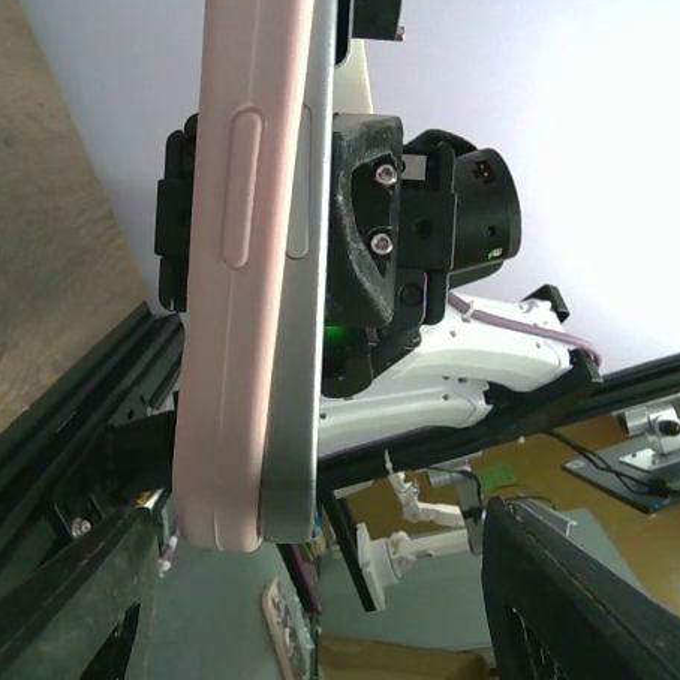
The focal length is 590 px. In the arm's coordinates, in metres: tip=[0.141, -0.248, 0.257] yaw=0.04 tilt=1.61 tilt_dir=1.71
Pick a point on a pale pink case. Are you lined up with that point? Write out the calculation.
Pale pink case: pixel (258, 17)
Where the gripper would land if lowered vertically: left of the image
Error right in the image ≈ -0.072 m, after correcting for the viewing angle (in raw pixels, the point is right of the landing spot)
Error up in the image ≈ -0.007 m
Image right, in the arm's axes = (cos(yaw), sin(yaw)) = (cos(0.04), sin(0.04)) = (0.999, 0.040)
Image up, in the arm's axes = (-sin(yaw), cos(yaw)) = (-0.040, 0.999)
Move = error right × image right + error up × image up = -0.072 × (0.999, 0.040) + (-0.007) × (-0.040, 0.999) = (-0.072, -0.010) m
New position = tip + move = (0.141, -0.248) + (-0.072, -0.010) = (0.069, -0.258) m
Distance to move = √((-0.072)² + (-0.010)²) = 0.073 m
Lined up (within 0.02 m)? 0.073 ≥ 0.02, so no
